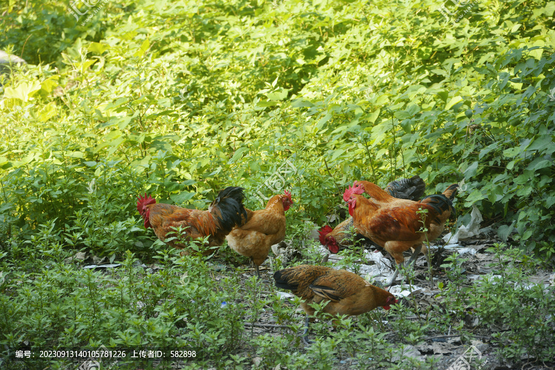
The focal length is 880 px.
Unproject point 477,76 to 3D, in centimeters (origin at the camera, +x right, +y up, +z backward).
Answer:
(259, 141, -1136)

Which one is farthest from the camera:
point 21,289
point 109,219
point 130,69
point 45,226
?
point 130,69

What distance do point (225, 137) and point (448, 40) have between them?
3.85 meters

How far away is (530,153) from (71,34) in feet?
53.3

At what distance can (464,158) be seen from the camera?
9.35 metres

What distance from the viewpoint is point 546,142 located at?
25.0 feet

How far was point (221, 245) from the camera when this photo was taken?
30.0 ft

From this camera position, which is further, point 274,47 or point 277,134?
point 274,47

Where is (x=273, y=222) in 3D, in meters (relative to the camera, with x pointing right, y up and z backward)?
(-0.04, -0.37, -8.60)

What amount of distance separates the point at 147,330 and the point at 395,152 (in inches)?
238

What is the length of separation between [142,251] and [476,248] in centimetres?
356

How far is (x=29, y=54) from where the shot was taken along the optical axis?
71.3 feet

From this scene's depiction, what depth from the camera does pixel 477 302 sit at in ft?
20.6

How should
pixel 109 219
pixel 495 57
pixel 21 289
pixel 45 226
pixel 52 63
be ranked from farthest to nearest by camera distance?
pixel 52 63 → pixel 495 57 → pixel 109 219 → pixel 45 226 → pixel 21 289

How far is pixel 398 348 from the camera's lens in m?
5.30

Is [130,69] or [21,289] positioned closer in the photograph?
[21,289]

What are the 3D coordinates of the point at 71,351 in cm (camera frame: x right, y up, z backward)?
(-132, -106, -563)

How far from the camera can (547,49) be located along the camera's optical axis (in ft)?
33.2

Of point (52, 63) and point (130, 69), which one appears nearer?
point (130, 69)

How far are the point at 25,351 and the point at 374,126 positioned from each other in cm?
605

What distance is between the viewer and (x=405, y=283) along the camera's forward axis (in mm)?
8133

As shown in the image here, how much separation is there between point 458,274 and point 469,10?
30.4 ft

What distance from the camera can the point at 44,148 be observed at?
420 inches
